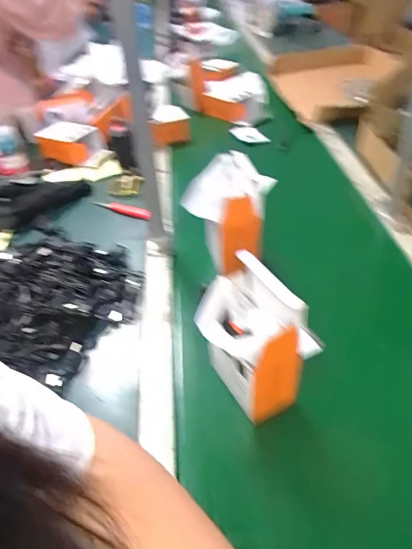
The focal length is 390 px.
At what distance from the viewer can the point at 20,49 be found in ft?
3.925

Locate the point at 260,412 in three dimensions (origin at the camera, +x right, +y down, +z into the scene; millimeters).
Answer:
(62, 159, 451)

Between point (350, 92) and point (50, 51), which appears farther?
point (50, 51)

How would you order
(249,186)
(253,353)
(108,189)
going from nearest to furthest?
(253,353)
(249,186)
(108,189)

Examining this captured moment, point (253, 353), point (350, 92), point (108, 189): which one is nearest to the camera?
point (253, 353)

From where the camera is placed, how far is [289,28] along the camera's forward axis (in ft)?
6.551

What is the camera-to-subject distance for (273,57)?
5.282 feet

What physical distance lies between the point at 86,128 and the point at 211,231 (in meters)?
0.562

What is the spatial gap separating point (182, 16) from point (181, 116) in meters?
1.478

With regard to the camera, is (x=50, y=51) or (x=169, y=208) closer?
(x=169, y=208)

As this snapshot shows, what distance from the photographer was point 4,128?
873 millimetres

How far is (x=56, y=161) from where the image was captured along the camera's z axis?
986 mm

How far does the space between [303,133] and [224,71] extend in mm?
504

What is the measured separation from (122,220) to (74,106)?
1.527ft

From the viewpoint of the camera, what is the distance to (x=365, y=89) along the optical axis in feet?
3.808

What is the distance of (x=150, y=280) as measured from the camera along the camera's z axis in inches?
25.32

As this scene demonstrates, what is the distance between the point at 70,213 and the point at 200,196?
342 mm

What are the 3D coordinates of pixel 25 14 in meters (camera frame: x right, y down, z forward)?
(-0.443, -0.639, 0.968)

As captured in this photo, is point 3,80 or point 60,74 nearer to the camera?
point 3,80

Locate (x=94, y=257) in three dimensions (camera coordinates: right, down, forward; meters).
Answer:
(-0.188, -0.028, 0.661)

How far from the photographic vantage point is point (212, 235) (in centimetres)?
64.2

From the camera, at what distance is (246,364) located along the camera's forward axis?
402mm

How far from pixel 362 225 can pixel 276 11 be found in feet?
5.873
